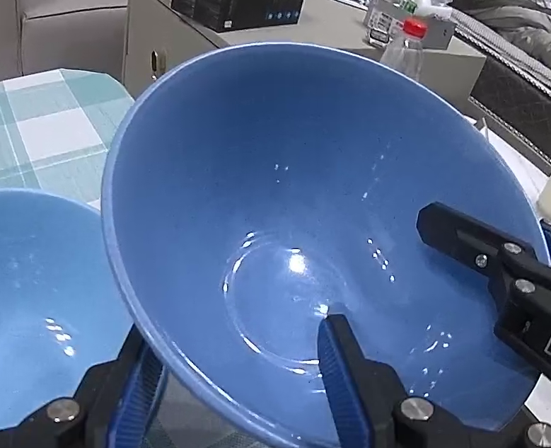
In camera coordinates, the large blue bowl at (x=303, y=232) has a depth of 201 mm.
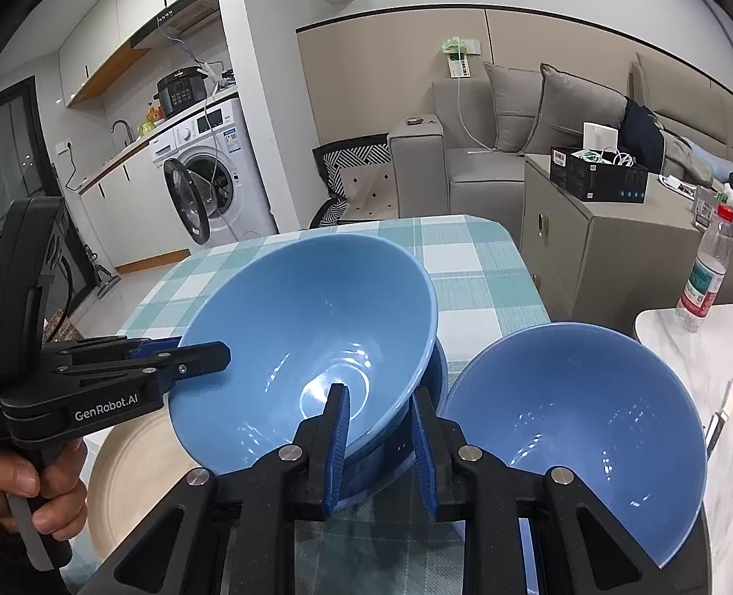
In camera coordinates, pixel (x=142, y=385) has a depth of 103 mm.
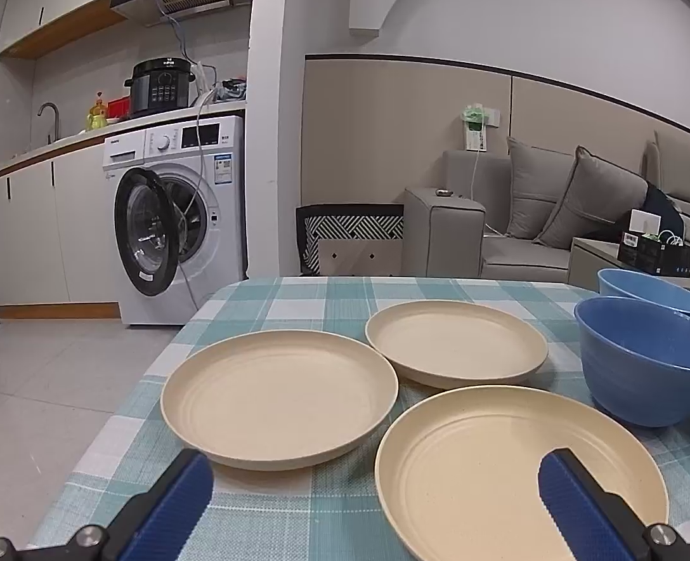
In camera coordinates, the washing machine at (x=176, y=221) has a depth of 1204 mm.
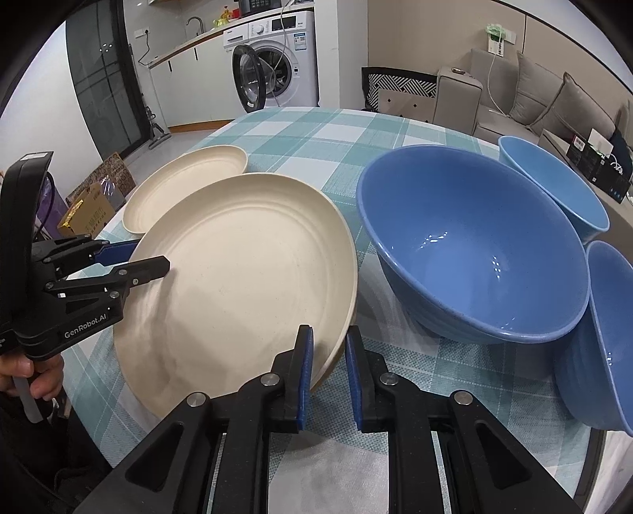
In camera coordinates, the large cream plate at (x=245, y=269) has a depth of 173 mm.
